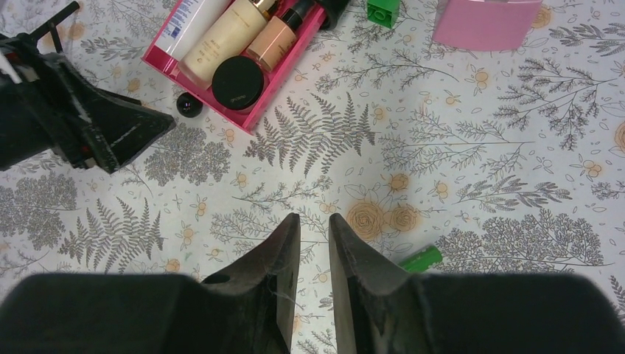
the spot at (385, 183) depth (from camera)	35 centimetres.
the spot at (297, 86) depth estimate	39 centimetres.
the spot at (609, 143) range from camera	31 centimetres.
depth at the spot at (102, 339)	3 centimetres.
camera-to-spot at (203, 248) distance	38 centimetres.
